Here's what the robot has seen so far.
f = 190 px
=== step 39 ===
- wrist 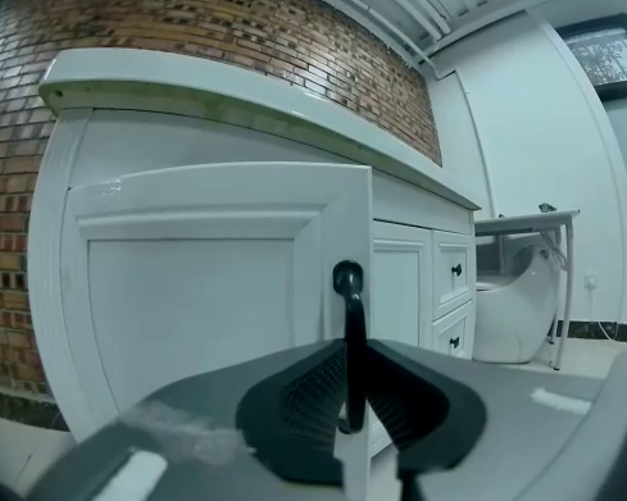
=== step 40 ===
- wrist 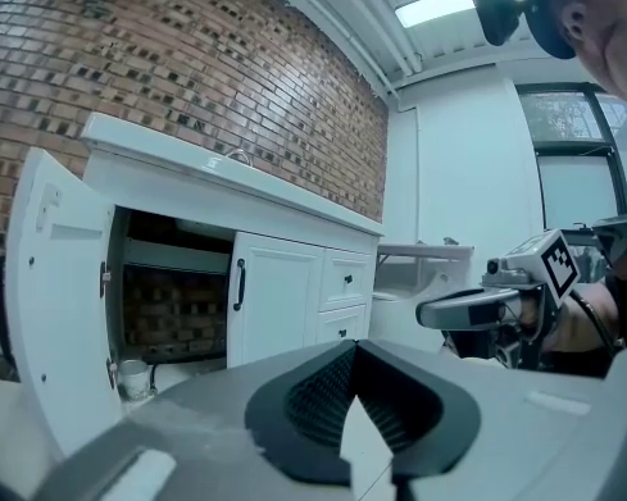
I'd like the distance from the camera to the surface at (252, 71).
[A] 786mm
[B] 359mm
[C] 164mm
[A]
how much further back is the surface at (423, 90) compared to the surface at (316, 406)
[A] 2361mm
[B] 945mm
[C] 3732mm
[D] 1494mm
[D]
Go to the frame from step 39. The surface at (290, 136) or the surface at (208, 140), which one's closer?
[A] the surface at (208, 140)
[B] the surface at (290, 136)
[A]
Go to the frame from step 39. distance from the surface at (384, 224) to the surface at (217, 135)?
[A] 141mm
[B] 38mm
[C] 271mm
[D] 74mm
[C]
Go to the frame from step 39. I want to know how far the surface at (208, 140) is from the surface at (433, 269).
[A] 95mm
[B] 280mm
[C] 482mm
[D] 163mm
[C]
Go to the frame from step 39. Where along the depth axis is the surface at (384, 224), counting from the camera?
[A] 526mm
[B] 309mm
[B]
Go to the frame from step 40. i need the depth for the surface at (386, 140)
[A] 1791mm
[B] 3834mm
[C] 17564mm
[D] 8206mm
[A]
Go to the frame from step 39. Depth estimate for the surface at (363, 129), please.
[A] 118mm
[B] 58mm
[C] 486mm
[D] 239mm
[D]
